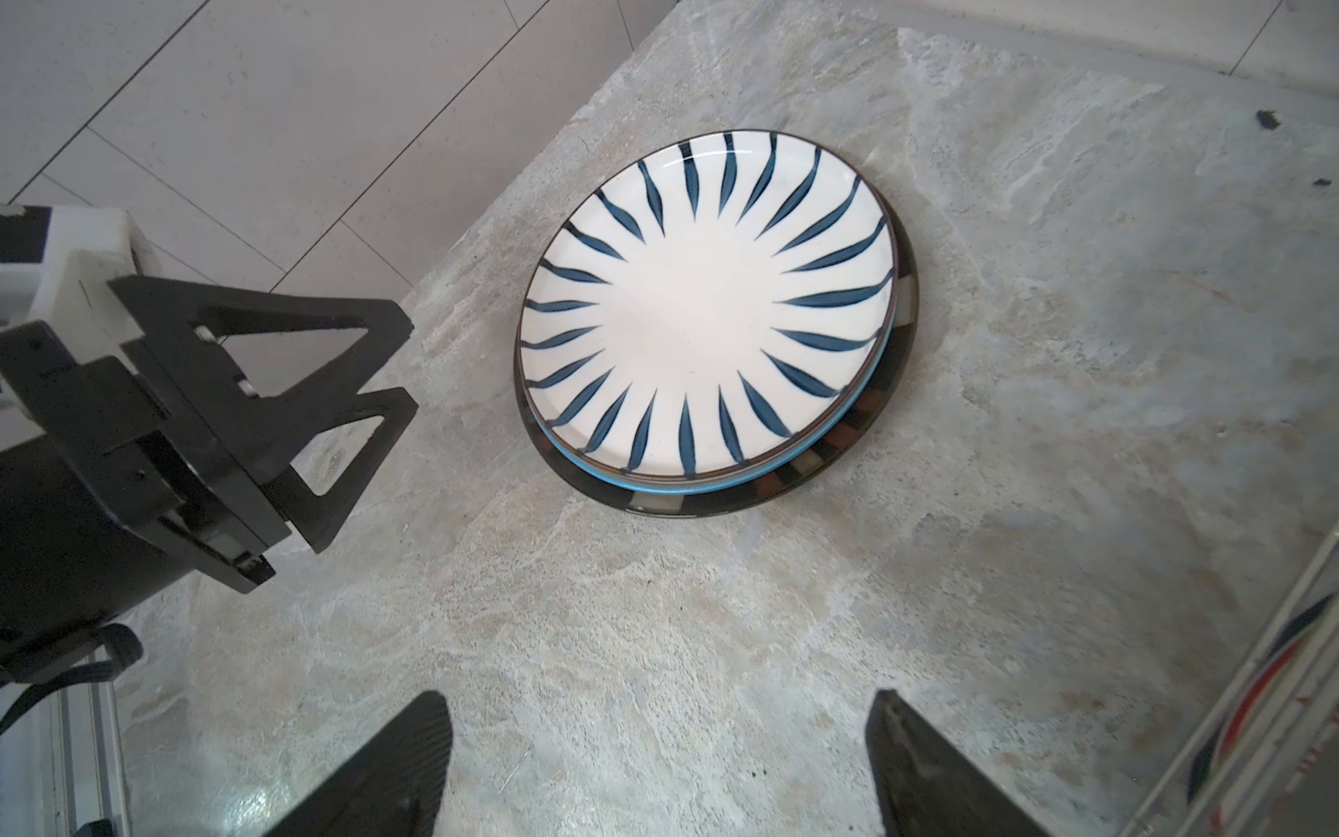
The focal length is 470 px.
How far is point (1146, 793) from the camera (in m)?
0.162
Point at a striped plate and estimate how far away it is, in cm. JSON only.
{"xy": [708, 309], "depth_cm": 25.5}
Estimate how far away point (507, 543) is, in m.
0.278
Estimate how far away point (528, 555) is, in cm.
27.0
